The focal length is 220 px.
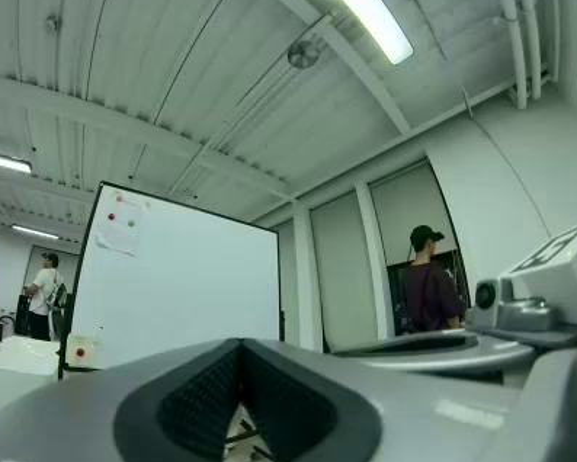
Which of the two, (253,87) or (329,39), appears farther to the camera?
(253,87)

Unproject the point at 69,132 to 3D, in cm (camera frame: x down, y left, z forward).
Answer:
(-106.2, 219.0, 144.9)

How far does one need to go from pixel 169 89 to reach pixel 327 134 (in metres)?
1.518

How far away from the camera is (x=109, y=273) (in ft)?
2.309

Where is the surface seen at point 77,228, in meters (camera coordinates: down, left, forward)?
(-0.067, 4.071, 3.071)

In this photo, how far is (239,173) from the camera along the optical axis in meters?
2.318

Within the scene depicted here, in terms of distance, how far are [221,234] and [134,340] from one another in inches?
27.34

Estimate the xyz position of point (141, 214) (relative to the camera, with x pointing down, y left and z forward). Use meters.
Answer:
(-0.083, 0.678, 0.872)

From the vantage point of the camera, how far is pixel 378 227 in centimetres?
234.8

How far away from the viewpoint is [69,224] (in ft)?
9.673

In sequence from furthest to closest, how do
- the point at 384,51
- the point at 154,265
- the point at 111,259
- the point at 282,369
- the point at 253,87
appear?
the point at 253,87, the point at 384,51, the point at 154,265, the point at 111,259, the point at 282,369

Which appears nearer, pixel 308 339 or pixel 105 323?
pixel 105 323

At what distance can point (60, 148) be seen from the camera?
5.186 ft

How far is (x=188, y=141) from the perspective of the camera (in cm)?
193.1

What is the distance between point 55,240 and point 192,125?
3.902 metres

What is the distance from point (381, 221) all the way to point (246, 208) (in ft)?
6.392

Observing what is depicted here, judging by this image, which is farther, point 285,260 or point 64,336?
point 285,260

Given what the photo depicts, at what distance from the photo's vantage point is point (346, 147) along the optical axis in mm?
2317

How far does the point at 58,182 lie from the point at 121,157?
4.473ft

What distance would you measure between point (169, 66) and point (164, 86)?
191 mm

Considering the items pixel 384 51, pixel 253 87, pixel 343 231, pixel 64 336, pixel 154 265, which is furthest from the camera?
pixel 343 231

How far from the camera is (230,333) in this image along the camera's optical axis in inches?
40.79

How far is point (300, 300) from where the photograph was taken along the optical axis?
2.635 metres
